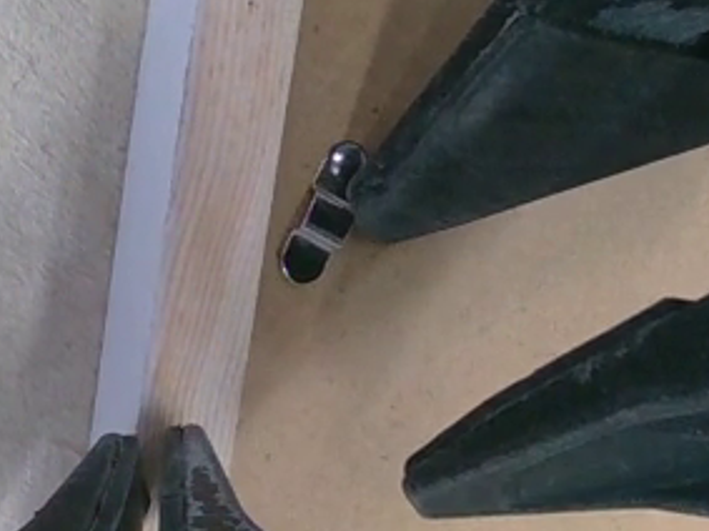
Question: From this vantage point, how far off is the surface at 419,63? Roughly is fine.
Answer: About 17 cm from the camera.

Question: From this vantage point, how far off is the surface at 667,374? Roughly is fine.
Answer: About 11 cm from the camera.

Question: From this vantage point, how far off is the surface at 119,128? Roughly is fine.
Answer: About 16 cm from the camera.

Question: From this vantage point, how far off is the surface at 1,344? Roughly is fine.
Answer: About 15 cm from the camera.

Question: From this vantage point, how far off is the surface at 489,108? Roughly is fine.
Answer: About 14 cm from the camera.

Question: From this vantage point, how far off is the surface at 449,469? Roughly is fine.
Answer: About 13 cm from the camera.

